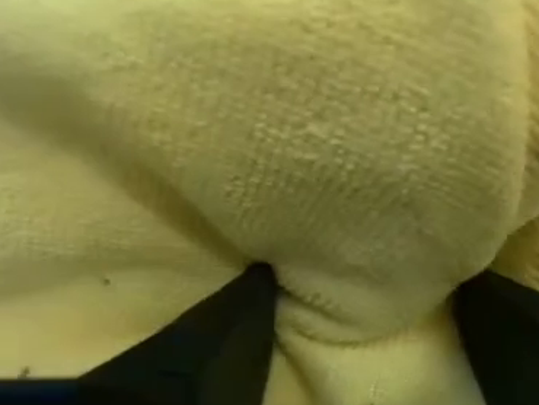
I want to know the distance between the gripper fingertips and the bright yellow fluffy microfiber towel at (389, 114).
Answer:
4.4 centimeters
